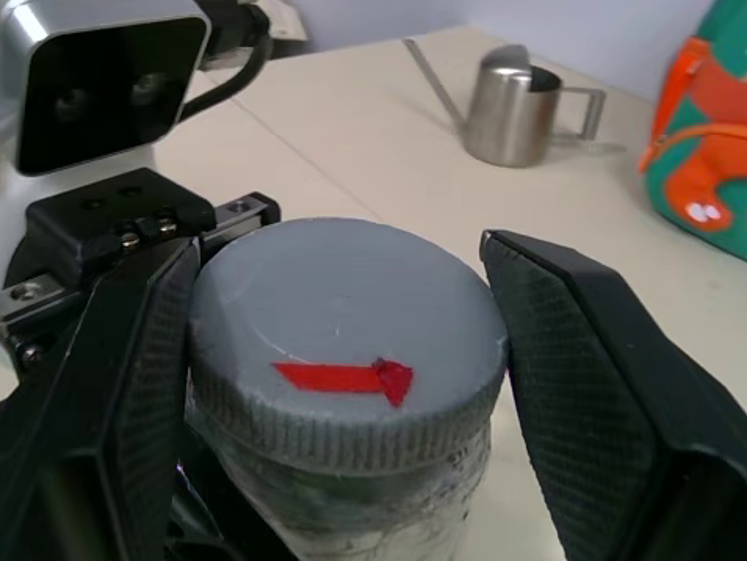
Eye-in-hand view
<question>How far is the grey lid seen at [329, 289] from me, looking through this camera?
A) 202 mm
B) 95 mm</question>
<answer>B) 95 mm</answer>
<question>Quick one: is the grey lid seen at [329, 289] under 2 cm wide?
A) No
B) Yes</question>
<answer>A) No</answer>
